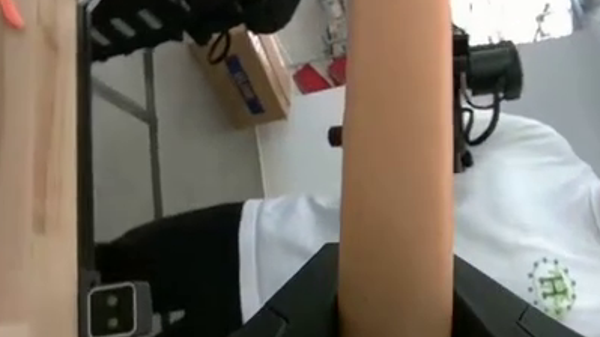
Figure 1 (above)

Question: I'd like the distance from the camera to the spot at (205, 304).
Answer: Roughly 2.7 feet.

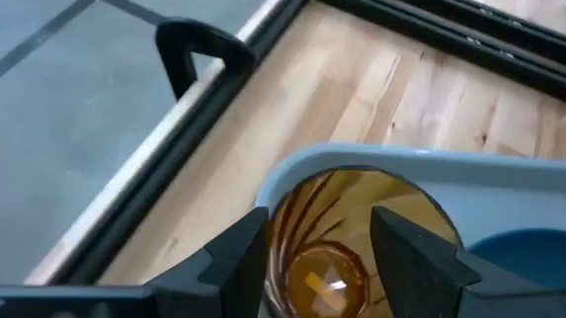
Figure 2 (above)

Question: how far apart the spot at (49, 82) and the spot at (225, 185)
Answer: Roughly 5.0 feet.

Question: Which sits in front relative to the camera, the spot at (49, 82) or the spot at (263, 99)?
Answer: The spot at (263, 99).

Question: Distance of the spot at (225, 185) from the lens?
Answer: Roughly 0.9 feet.

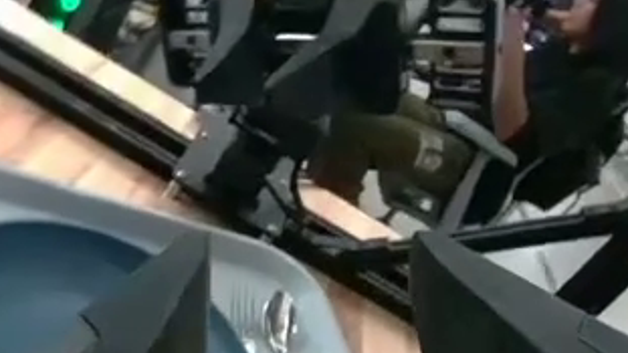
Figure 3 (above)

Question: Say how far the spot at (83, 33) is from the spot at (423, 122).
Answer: Roughly 3.5 feet.

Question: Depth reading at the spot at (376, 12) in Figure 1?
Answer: Roughly 0.3 feet.

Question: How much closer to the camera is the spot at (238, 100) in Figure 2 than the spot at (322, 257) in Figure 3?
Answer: 1.3 feet.

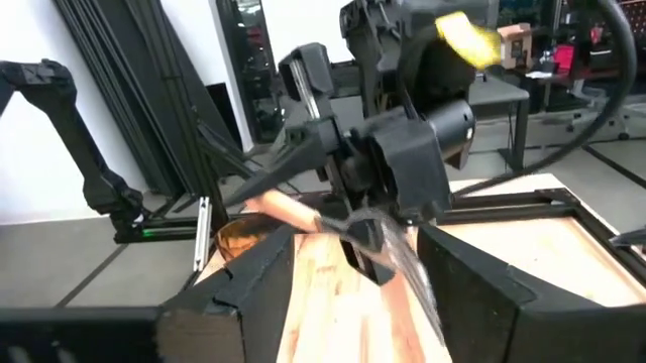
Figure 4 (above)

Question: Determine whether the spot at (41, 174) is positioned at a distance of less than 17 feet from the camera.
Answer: Yes.

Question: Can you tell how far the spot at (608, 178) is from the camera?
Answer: Roughly 7.5 feet.

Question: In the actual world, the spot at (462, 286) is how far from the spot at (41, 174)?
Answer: Roughly 11.8 feet.

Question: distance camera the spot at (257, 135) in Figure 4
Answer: Roughly 12.4 feet.

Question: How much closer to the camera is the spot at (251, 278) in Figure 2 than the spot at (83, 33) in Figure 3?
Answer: 5.4 feet.

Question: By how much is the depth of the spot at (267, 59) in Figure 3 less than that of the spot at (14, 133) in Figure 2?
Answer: 3.1 feet.

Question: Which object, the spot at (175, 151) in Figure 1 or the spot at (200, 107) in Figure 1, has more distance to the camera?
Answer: The spot at (200, 107) in Figure 1.

